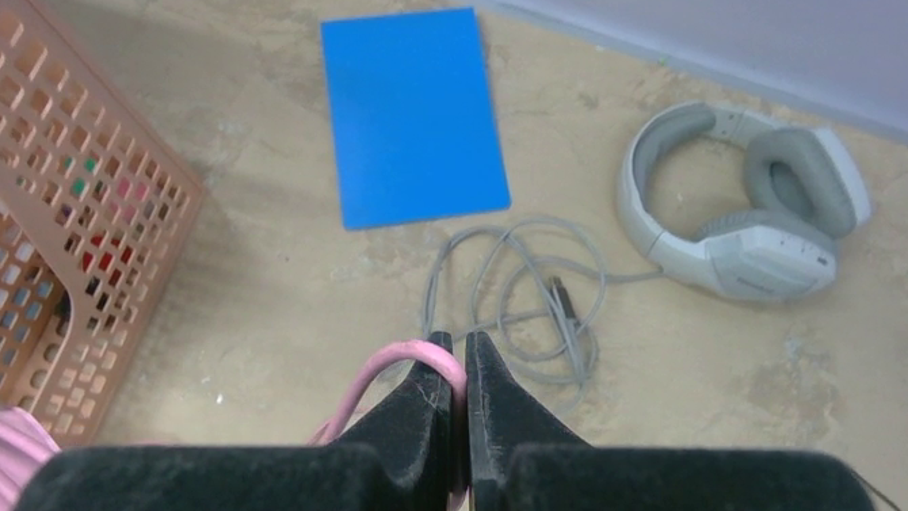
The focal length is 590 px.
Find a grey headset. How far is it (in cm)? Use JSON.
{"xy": [760, 255], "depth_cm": 47.0}
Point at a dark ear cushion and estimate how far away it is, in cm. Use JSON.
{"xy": [792, 180], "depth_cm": 52.5}
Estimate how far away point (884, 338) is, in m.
0.54
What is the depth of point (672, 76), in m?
0.62
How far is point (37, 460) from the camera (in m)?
0.25
